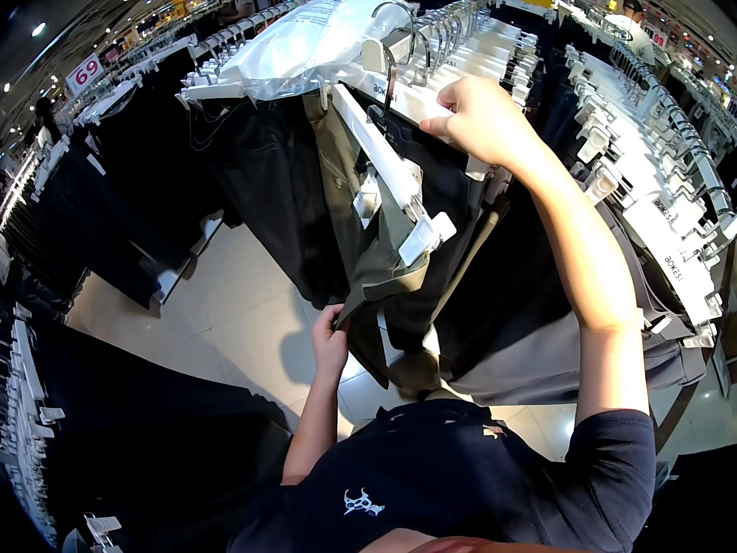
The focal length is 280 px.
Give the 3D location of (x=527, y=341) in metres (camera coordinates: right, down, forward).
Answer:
(0.316, 0.135, 0.492)

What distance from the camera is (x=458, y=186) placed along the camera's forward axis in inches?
10.57

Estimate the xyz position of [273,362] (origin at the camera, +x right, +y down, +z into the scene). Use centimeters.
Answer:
(-51.6, 46.8, 143.2)

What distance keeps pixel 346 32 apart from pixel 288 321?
1.413 m

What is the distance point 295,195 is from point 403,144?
379 mm

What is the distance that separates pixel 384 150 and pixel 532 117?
42.8cm

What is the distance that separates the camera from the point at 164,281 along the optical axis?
1597 mm

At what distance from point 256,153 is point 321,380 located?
46.1 cm

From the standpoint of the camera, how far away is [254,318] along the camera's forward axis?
59.95 inches

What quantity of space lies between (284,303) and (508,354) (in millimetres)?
1241

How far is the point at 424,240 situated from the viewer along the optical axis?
246 mm

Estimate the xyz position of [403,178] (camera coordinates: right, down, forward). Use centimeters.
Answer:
(3.3, -9.2, 25.6)

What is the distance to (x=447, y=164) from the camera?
270 millimetres

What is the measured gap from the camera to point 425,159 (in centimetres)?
29.6

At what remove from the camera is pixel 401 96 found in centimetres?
26.1

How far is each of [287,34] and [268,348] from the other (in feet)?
4.791

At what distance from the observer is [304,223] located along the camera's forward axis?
748 millimetres

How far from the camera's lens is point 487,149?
19.6 centimetres
